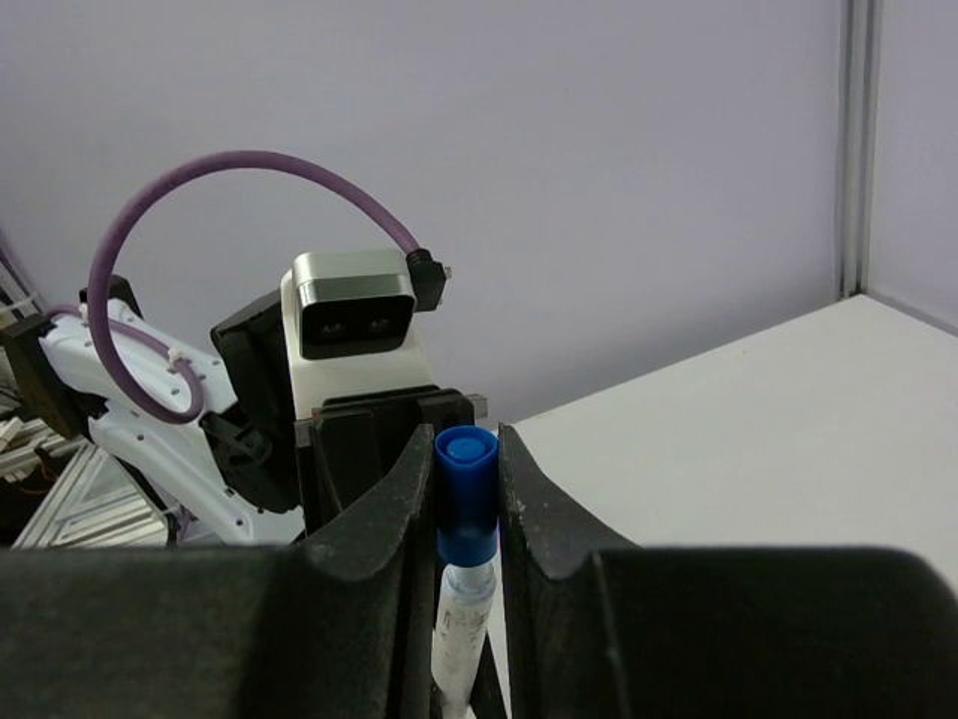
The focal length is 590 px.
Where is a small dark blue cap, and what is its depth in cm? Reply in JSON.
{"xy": [467, 450], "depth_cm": 12.7}
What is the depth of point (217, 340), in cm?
29.2
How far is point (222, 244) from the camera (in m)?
0.674
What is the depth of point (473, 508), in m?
0.128
